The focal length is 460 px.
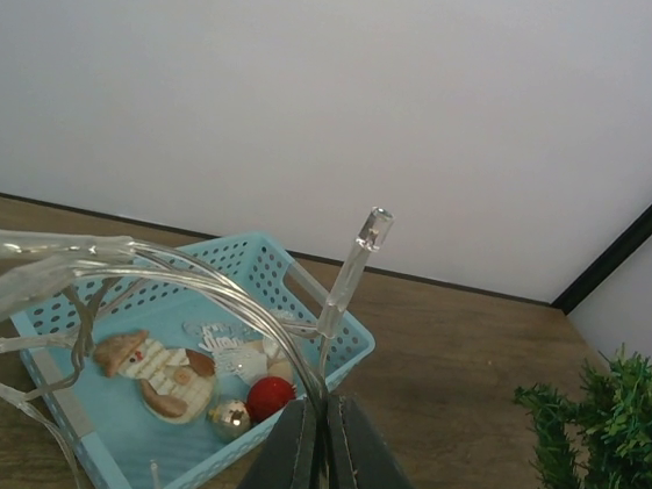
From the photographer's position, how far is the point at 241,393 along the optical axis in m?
0.464

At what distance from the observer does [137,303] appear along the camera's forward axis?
1.587 ft

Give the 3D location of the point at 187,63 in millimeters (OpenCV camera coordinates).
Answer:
(-162, -212, 535)

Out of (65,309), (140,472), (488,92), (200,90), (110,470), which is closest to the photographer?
(110,470)

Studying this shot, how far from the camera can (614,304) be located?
0.909m

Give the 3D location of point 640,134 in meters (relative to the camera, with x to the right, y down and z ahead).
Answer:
(0.515, -0.180, 0.749)

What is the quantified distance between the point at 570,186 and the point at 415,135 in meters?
0.325

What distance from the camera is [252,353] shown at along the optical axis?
0.484 m

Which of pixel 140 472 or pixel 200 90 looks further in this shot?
pixel 200 90

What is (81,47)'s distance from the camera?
0.500 metres

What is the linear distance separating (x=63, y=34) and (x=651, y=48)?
76.2cm

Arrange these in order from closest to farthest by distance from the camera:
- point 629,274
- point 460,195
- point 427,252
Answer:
point 460,195 → point 427,252 → point 629,274

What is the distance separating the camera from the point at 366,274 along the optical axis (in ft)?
2.467

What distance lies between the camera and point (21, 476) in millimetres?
338

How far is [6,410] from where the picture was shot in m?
0.370

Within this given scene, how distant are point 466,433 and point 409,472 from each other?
4.65 inches

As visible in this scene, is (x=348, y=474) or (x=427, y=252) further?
(x=427, y=252)

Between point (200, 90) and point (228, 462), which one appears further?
point (200, 90)

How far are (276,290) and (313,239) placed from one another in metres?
0.194

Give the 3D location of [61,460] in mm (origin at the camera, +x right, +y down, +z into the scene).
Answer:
(-215, 175, 358)

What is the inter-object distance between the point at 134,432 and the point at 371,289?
1.383 ft

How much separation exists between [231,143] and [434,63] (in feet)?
0.935

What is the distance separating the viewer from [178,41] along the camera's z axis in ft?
1.701
